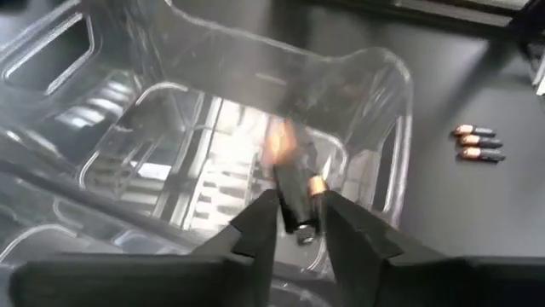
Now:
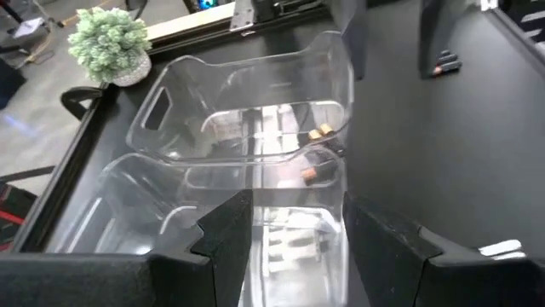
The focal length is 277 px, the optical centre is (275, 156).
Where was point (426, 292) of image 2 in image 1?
on the gripper
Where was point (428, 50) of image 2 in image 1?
moved
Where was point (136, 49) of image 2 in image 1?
out of view
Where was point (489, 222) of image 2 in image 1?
out of view
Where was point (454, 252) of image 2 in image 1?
on the gripper
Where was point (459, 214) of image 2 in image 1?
out of view
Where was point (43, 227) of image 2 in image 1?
out of view
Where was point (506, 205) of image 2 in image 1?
out of view
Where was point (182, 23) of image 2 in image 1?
out of view
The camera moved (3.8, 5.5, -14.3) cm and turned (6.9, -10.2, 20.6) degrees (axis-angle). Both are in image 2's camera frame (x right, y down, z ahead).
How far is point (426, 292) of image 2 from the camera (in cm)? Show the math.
Same point in image 1: it moves with the camera, so can't triangulate
Depth ≈ 5.7 cm
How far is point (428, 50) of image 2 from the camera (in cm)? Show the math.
Same point in image 1: it moved, so can't triangulate
Depth ≈ 18.8 cm
